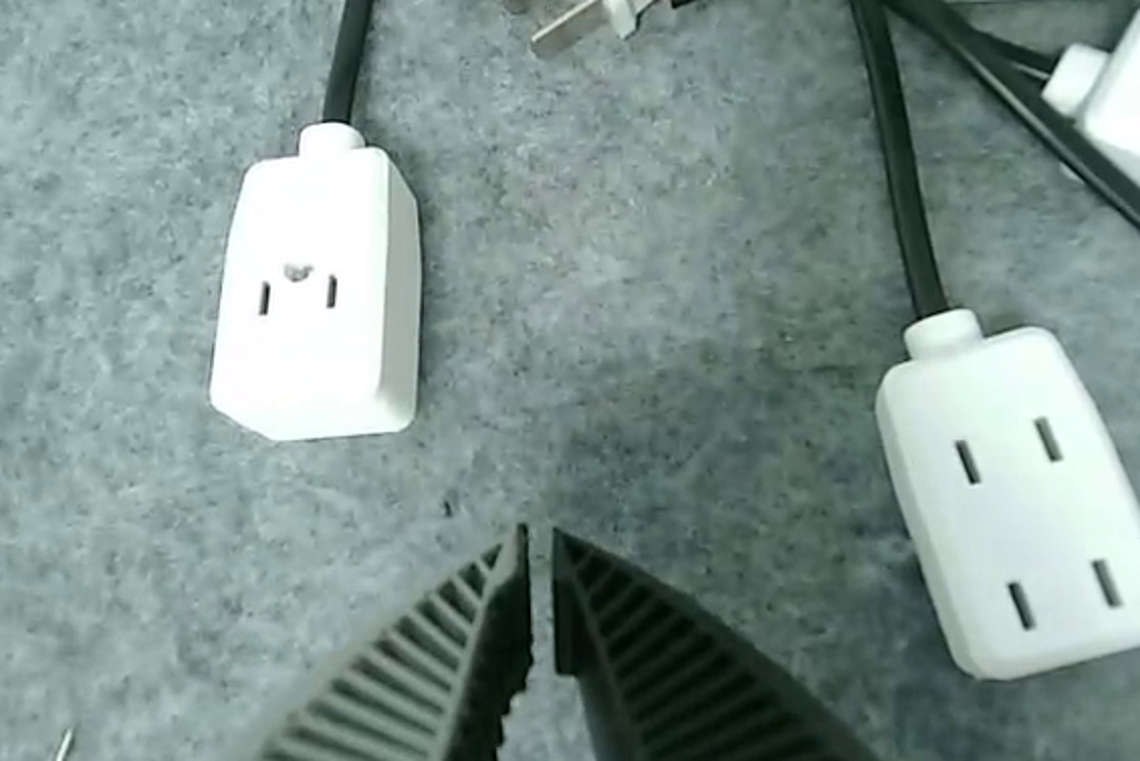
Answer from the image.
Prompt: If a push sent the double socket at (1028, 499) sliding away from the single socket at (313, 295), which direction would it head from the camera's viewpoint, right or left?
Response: right

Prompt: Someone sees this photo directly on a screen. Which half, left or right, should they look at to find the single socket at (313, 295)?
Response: left

